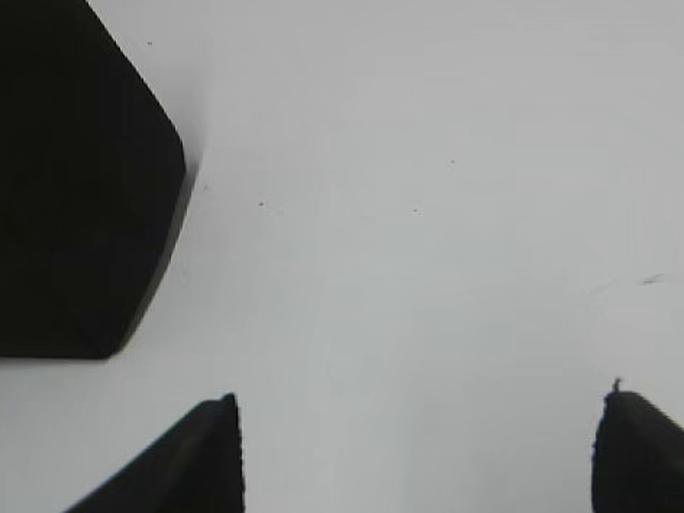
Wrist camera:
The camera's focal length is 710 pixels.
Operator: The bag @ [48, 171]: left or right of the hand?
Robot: Left.
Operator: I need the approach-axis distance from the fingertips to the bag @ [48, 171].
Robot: 22.9 cm.
